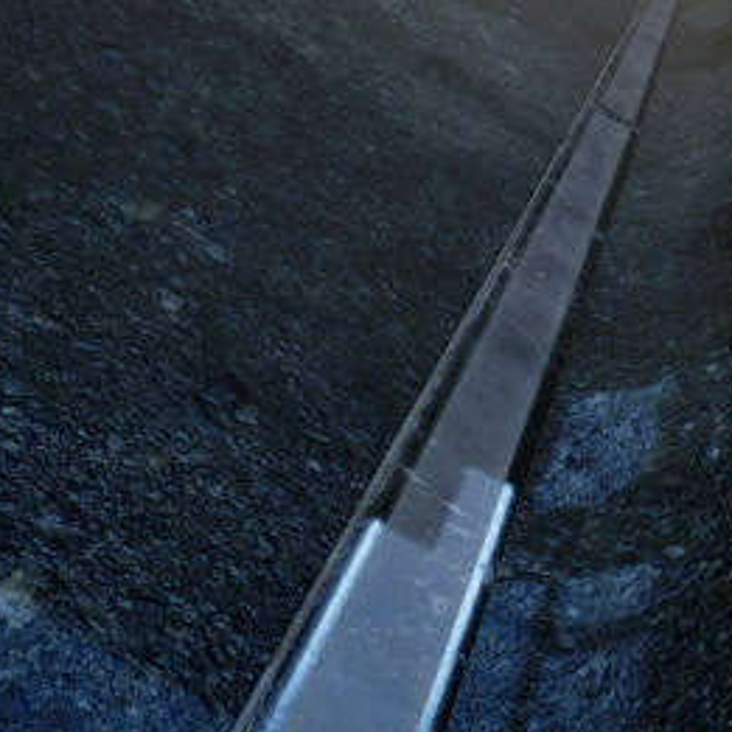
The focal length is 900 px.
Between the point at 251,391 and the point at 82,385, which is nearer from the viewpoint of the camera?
the point at 82,385

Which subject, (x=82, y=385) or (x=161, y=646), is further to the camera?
(x=82, y=385)

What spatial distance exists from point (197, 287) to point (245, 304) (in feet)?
1.08

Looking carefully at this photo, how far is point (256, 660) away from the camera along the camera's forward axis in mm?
4463

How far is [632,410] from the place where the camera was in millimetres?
6505

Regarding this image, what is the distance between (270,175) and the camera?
7.62 meters

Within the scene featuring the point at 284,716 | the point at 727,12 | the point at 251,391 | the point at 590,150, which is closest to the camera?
the point at 284,716

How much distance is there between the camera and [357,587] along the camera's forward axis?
4007 millimetres

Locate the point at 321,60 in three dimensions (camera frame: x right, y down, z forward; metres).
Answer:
(-0.45, -3.38, 9.75)

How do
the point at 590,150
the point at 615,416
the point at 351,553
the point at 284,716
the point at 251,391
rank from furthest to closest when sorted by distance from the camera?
1. the point at 590,150
2. the point at 615,416
3. the point at 251,391
4. the point at 351,553
5. the point at 284,716

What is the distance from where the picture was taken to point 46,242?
19.8ft

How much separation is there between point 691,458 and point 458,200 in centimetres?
374

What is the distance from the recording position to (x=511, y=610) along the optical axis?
504 centimetres

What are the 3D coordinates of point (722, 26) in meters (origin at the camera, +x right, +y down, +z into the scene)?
(7.70, -7.34, 17.81)

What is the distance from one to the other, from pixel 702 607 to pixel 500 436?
1406 mm

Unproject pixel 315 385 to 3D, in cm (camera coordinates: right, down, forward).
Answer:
(-28, 10, 594)

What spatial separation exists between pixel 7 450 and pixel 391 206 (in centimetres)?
415

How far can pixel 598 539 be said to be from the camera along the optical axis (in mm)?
5437

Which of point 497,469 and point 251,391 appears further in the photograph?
point 251,391

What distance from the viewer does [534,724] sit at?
445cm

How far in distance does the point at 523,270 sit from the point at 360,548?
3.03 meters

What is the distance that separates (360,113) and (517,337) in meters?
4.23

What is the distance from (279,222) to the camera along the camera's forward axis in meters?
7.15
